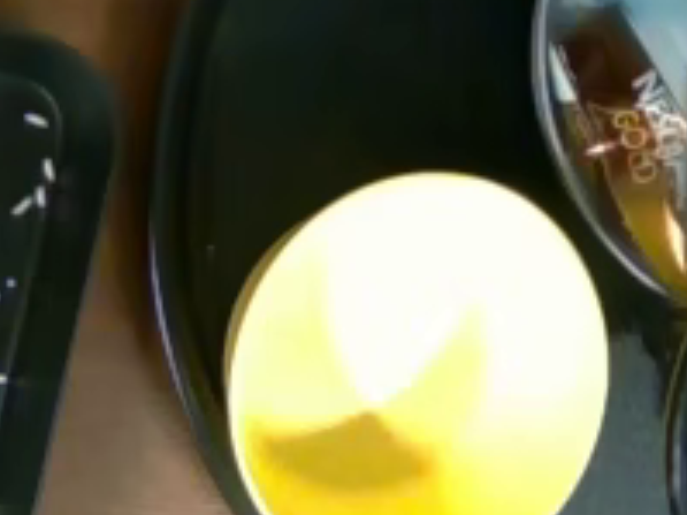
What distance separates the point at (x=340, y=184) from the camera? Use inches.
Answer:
Roughly 14.3 in from the viewpoint.
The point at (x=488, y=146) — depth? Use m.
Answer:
The camera is 0.382 m from the point at (x=488, y=146).
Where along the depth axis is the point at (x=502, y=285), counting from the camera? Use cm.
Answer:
That's 36.6 cm.
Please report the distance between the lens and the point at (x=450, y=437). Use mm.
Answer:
It's roughly 379 mm from the lens.
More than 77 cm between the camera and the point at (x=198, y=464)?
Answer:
No
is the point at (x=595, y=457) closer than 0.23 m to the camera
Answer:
No
